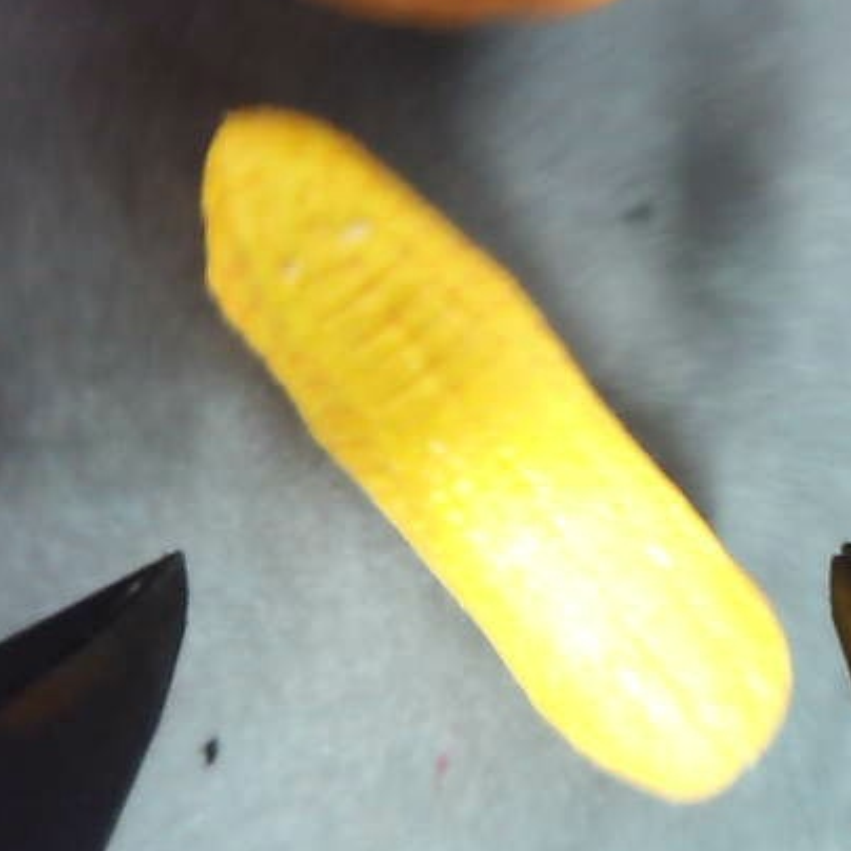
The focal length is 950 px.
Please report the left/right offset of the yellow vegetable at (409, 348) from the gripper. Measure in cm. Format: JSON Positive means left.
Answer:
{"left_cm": 1.5}
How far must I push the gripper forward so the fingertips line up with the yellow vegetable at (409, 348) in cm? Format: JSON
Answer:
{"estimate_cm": 1.4}
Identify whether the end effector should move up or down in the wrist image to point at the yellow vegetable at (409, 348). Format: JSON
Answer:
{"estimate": "up"}
